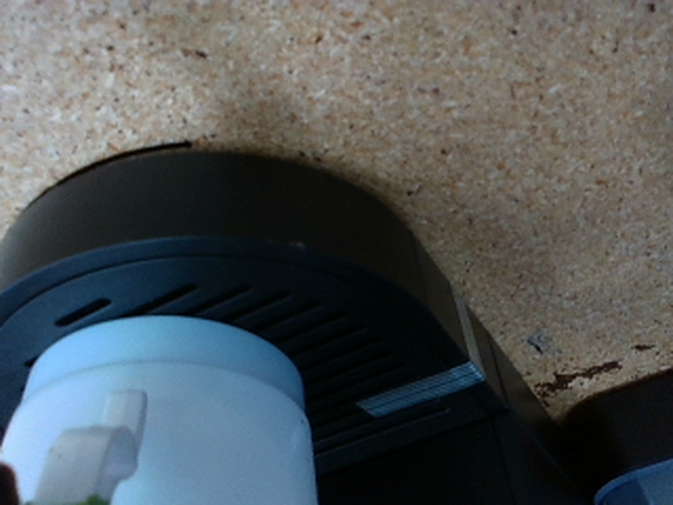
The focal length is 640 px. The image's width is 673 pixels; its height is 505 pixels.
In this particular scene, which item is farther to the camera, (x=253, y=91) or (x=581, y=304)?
(x=581, y=304)

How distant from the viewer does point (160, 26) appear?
0.399 feet

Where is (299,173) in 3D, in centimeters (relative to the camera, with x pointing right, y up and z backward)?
(-1.1, 1.7, -14.1)

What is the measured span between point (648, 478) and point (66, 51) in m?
0.211

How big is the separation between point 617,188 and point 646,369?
9.3 cm

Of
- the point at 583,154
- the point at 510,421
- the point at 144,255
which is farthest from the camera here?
the point at 510,421

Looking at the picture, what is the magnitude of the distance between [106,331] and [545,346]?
138 mm

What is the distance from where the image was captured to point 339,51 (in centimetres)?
12.9

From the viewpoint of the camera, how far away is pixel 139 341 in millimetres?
131

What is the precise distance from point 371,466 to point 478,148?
98 millimetres

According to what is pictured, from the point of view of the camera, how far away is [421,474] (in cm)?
17.9

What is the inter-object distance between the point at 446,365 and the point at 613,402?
10.4 centimetres

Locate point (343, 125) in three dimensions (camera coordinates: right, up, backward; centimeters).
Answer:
(-0.1, 2.8, -14.1)

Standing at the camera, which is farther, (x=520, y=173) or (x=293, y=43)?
(x=520, y=173)

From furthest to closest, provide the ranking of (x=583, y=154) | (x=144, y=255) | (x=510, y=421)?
(x=510, y=421) → (x=583, y=154) → (x=144, y=255)

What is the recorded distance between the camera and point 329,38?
0.126 m

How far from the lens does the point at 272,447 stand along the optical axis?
13.1cm

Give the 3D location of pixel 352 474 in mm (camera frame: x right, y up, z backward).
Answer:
(1, -66, -191)

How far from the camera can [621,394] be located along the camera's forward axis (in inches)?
9.07

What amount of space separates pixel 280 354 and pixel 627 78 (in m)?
0.097

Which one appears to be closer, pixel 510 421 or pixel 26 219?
pixel 26 219

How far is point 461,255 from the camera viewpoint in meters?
0.175

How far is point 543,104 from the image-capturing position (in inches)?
5.59
